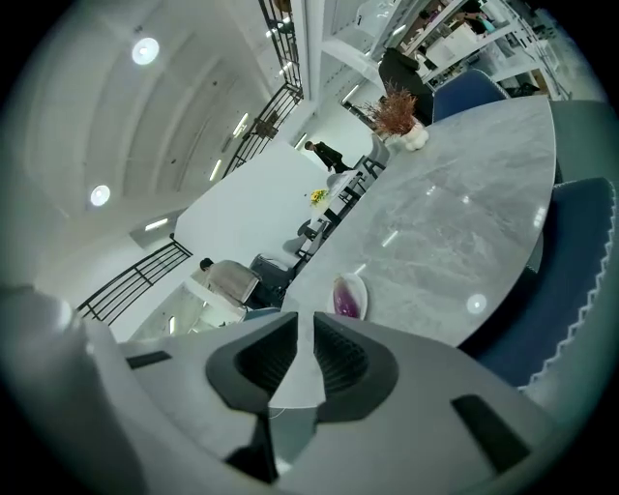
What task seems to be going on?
The gripper seems to be either about to pick up the purple eggplant-like item on the plate or to have just put it there.

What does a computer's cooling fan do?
It moves air through the computer to carry heat away from its parts.

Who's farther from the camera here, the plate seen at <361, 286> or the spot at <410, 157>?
The spot at <410, 157>.

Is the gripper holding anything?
No, the gripper's jaws are open and appear empty.

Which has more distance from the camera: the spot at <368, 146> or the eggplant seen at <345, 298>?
The spot at <368, 146>.

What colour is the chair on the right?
The chair on the right is dark blue.

